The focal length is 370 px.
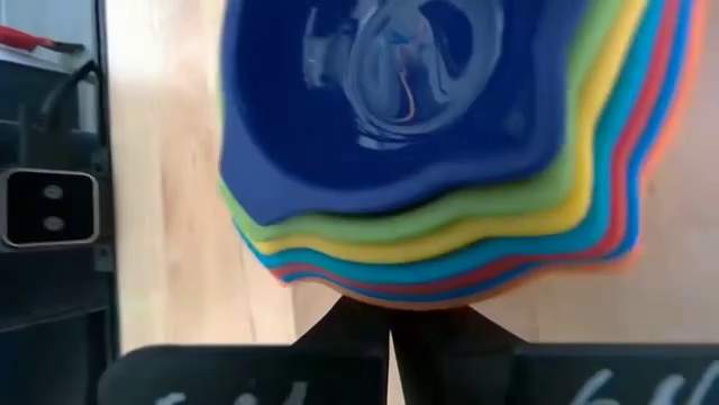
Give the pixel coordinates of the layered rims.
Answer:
(392, 286)

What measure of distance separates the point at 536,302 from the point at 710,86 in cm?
6.6

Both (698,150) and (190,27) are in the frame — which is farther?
(190,27)

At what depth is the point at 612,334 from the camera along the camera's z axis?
93 millimetres

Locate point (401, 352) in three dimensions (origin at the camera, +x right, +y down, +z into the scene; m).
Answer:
(0.010, 0.034, 0.085)

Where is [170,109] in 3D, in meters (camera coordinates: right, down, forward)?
(-0.102, -0.052, 0.198)

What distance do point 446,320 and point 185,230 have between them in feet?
0.528

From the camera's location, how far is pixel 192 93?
18.7cm

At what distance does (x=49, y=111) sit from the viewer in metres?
0.234

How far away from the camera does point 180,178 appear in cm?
19.1

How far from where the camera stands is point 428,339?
0.218 feet

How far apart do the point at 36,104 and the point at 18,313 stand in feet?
0.425

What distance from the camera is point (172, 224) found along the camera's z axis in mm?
195

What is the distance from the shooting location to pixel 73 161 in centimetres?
23.3

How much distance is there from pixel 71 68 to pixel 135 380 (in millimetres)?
305

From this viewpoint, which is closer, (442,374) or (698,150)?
(442,374)

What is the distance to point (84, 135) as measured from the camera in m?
0.242
